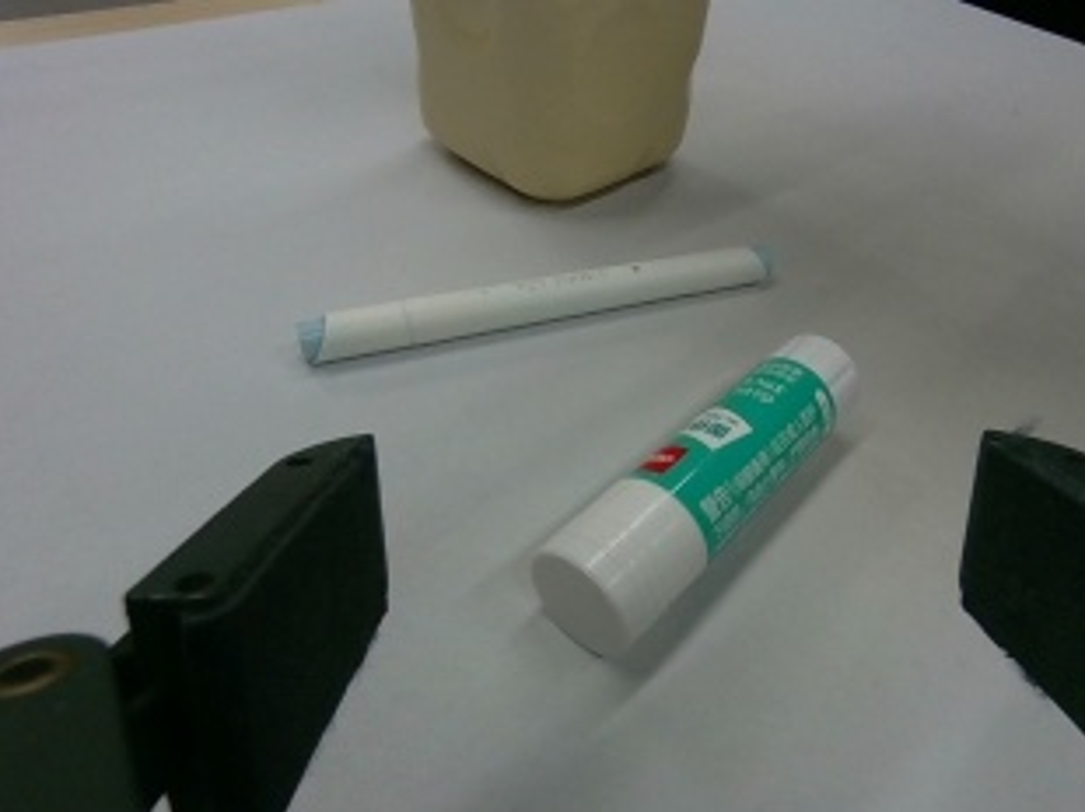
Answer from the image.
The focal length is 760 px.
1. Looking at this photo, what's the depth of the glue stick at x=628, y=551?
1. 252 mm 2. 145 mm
2. 145 mm
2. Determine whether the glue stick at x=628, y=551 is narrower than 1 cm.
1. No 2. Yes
1. No
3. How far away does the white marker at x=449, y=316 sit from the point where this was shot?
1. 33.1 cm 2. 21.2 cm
2. 21.2 cm
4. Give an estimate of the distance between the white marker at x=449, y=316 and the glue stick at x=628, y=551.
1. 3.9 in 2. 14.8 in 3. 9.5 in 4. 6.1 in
1. 3.9 in
